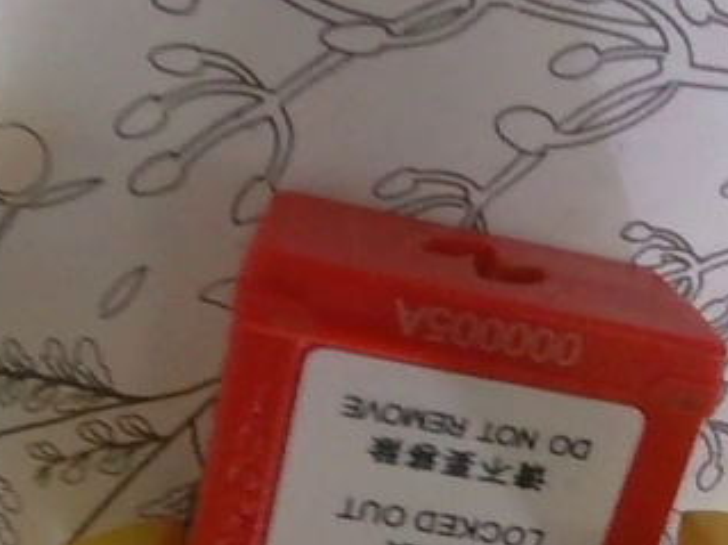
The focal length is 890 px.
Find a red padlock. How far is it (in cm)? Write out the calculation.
Pixel: (462, 416)
Edge pixels: (211, 458), (657, 542)
Size in pixels = √((657 − 211)² + (542 − 458)²) = 454 px
Physical size ≈ 3.8 cm
Distance from the camera = focal length × physical size ÷ size in pixels = 890 × 3.8 ÷ 454 = 7.4 cm
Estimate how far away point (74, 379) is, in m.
0.088
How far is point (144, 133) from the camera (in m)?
0.081
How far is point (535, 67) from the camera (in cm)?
8.1
